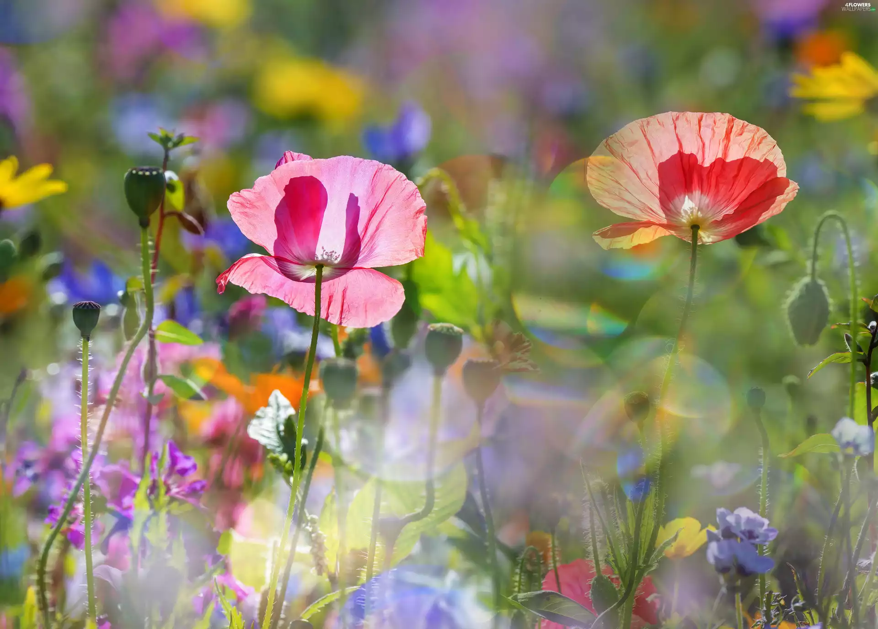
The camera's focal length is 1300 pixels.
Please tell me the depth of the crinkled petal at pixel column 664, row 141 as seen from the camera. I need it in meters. Roughly 0.425 m.
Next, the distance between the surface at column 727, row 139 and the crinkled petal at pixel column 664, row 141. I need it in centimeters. Around 2.0 cm.
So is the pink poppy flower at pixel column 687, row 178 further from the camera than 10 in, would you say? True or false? True
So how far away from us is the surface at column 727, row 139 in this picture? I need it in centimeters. 41.9 cm from the camera.
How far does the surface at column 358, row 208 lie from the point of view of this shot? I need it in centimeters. About 41.8 cm from the camera.
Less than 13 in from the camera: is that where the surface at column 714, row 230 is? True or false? False
